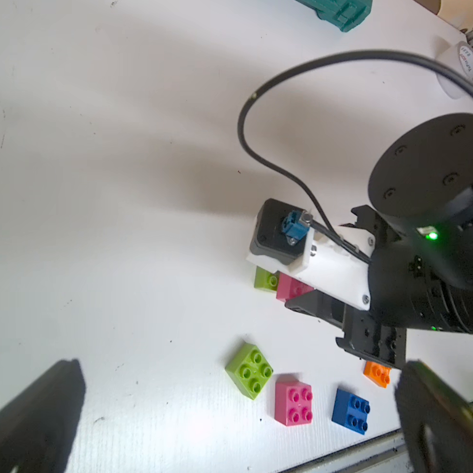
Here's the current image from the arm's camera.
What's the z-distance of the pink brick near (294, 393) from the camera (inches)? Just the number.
12.2
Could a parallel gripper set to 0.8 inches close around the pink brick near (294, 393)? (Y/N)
N
